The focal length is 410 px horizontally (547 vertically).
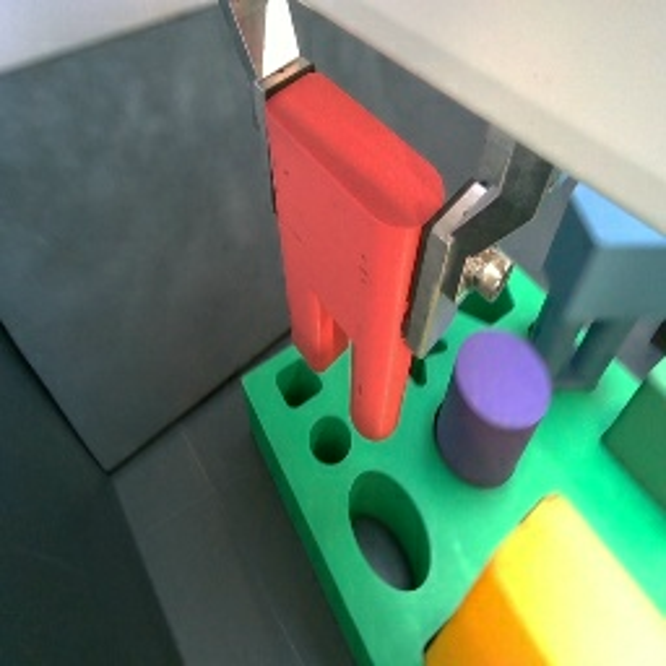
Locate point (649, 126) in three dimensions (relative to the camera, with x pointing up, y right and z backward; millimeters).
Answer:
(21, 43, -53)

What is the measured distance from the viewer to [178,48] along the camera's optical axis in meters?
0.311

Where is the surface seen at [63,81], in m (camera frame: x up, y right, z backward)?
(0.131, -0.180, -0.277)

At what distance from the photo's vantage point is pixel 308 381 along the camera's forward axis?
0.987 ft

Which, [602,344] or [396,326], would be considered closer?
[396,326]

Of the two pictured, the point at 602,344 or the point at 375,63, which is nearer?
the point at 602,344

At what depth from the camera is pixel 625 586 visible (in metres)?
0.114

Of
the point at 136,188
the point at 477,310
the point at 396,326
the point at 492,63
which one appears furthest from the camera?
the point at 477,310

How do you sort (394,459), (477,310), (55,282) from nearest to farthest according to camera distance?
1. (394,459)
2. (55,282)
3. (477,310)

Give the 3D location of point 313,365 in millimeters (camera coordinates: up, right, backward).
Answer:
(-11, -6, -211)

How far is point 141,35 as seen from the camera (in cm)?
29.9

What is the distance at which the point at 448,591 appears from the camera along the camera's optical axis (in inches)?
8.23

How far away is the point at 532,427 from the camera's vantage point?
204 mm

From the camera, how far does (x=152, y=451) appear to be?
0.305 m

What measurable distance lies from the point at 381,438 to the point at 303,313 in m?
0.056

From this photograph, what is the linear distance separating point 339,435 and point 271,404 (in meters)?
0.048

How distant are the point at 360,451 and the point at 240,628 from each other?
10.8 cm

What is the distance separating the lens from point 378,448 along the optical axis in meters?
0.251

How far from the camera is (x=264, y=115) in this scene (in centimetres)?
13.8

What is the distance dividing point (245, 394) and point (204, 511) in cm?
7.0

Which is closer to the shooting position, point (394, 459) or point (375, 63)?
point (394, 459)

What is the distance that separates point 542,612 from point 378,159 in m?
0.106

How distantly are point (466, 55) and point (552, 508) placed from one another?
108 millimetres
